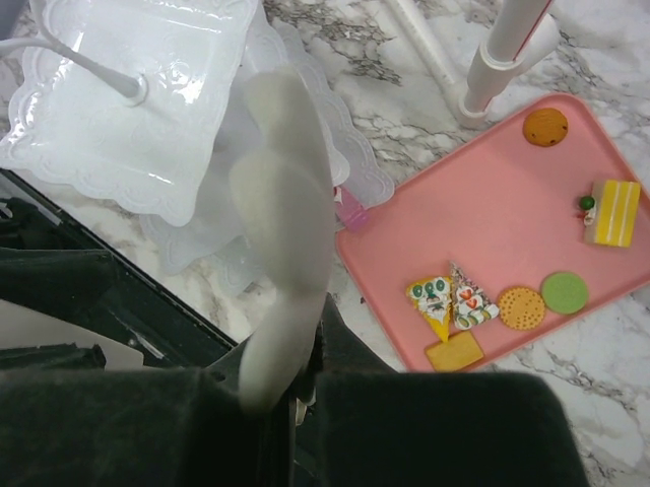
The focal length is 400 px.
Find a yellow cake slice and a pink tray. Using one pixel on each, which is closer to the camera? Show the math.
Yellow cake slice: pixel (610, 227), depth ≈ 39.2 cm
Pink tray: pixel (493, 210), depth ≈ 44.1 cm
Depths: 39.2 < 44.1
Closer: yellow cake slice
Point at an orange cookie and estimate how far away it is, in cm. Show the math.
Pixel: (544, 126)
Opposite edges: (523, 127), (567, 127)
Apparent span = 567 − 523 = 44 px
Physical span ≈ 4.4 cm
Distance = focal length × physical span / apparent span = 400 × 4.4 / 44 = 40.0 cm
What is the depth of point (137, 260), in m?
0.546
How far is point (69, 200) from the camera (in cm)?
57.1
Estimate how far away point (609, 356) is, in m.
0.420
